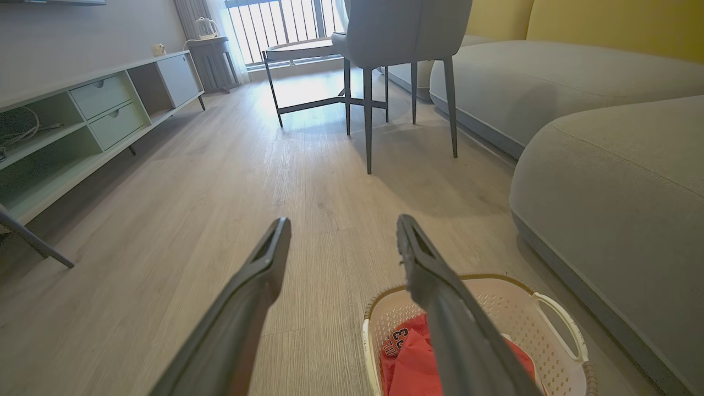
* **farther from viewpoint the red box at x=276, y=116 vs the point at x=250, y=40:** not in frame
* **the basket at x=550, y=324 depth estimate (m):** 0.402
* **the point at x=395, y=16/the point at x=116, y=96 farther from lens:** point at x=116, y=96
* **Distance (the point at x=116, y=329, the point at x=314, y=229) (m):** 0.575
